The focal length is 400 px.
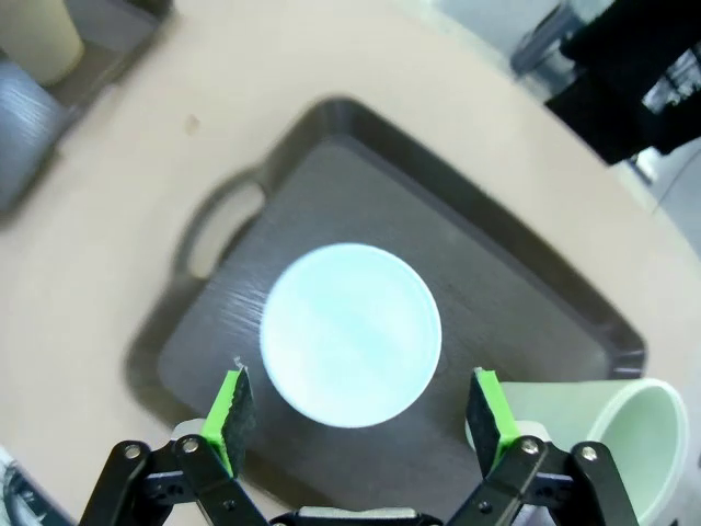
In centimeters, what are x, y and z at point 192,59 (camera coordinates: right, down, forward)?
(-15.3, -19.9, 31.3)

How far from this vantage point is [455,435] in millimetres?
297

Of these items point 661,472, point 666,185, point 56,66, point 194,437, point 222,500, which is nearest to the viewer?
point 222,500

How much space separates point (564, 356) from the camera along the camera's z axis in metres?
0.322

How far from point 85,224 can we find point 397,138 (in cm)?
27.0

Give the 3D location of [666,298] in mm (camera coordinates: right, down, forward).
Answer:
(356, 30, 357)

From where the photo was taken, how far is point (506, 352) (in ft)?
1.028

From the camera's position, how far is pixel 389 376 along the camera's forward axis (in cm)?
24.2

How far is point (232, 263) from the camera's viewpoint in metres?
0.292

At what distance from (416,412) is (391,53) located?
0.324 metres

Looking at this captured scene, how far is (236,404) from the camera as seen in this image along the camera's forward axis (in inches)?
4.70

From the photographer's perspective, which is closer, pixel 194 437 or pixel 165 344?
pixel 194 437

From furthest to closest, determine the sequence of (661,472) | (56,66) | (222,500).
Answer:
(56,66) > (661,472) > (222,500)

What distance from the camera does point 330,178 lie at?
313mm

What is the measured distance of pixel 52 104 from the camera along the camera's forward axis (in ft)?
0.934

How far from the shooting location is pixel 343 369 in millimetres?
239

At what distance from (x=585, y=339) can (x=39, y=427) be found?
503 mm

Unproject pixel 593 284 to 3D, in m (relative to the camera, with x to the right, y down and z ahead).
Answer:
(0.231, 0.011, 0.341)

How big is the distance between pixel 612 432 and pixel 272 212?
0.290 meters

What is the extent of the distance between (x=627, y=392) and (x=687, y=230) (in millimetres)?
1860

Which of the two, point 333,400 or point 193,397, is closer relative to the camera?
point 333,400

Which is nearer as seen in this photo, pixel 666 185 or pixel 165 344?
pixel 165 344

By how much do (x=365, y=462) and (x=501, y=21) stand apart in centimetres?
173.9
